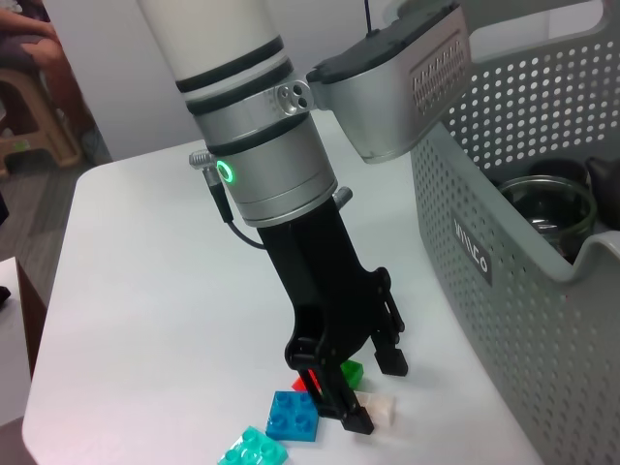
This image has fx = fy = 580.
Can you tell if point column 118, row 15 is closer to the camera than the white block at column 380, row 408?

no

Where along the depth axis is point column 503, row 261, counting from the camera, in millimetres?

That's 291 mm.

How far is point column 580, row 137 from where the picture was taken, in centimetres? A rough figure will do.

52 cm or so.

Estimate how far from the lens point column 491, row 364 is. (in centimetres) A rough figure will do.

36 cm from the camera.

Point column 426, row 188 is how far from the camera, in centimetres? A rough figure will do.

The depth is 41 cm.

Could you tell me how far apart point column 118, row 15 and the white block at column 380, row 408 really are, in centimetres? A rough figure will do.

Close to 58 cm.

